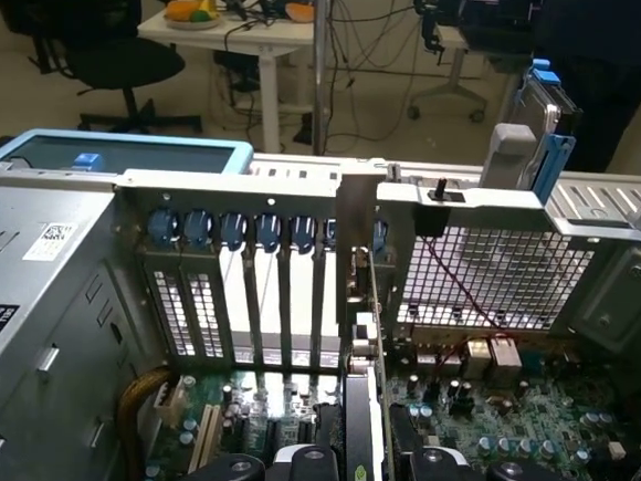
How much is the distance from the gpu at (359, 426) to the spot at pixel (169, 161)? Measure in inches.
Roughly 18.5 in.

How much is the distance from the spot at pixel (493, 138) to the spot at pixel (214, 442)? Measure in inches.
Roughly 12.7 in.

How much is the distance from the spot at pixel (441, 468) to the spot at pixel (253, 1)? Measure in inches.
Roughly 76.3 in.

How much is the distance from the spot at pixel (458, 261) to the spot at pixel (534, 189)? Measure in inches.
Roughly 7.8 in.

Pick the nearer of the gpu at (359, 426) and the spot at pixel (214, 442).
The gpu at (359, 426), by the look of it.

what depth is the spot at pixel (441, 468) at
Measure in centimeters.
Depth: 9.9 cm.

